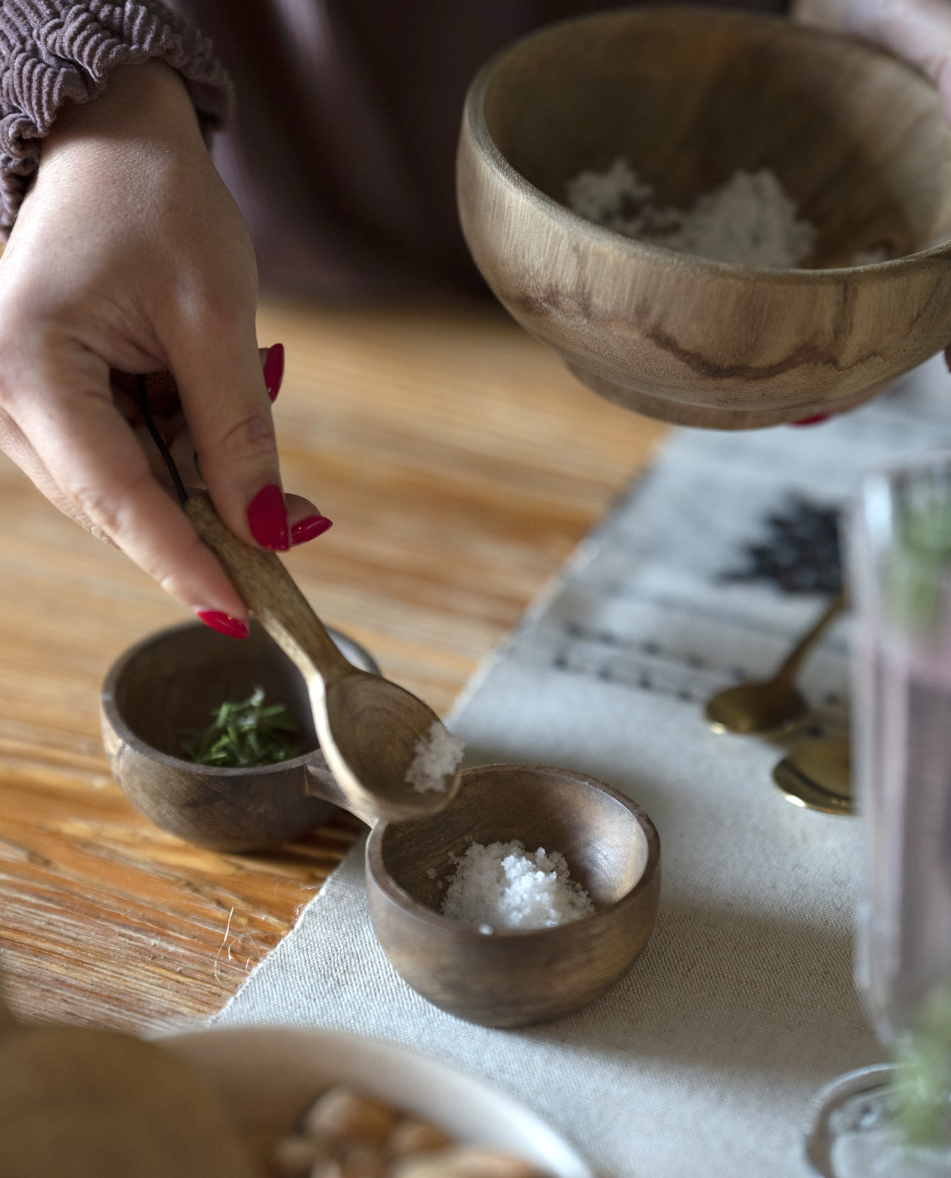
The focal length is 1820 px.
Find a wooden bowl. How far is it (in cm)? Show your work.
Position in the image: (517, 955)
Edge pixels: (379, 939), (659, 852)
Apparent span = √((659 − 379)² + (939 − 852)²) = 293 px
Real span ≈ 7.6 cm
Distance from the camera = focal length × real span / apparent span = 1820 × 7.6 / 293 = 47.2 cm
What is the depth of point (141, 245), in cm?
48.5
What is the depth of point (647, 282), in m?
0.487
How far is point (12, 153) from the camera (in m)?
0.515
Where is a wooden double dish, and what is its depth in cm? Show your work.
Position in the image: (394, 850)
Edge pixels: (106, 689), (634, 953)
Apparent span = √((634 − 106)² + (953 − 689)²) = 590 px
Real span ≈ 16.6 cm
Distance from the camera = focal length × real span / apparent span = 1820 × 16.6 / 590 = 51.2 cm
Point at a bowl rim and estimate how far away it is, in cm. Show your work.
Position in the image: (517, 933)
Edge pixels: (381, 891), (659, 841)
Apparent span = √((659 − 381)² + (891 − 841)²) = 282 px
Real span ≈ 7.3 cm
Distance from the camera = focal length × real span / apparent span = 1820 × 7.3 / 282 = 47.1 cm
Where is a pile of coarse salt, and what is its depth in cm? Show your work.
Position in the image: (706, 223)
Edge pixels: (565, 190), (861, 263)
Apparent span = √((861 − 565)² + (263 − 190)²) = 305 px
Real span ≈ 10.2 cm
Distance from the camera = focal length × real span / apparent span = 1820 × 10.2 / 305 = 60.9 cm
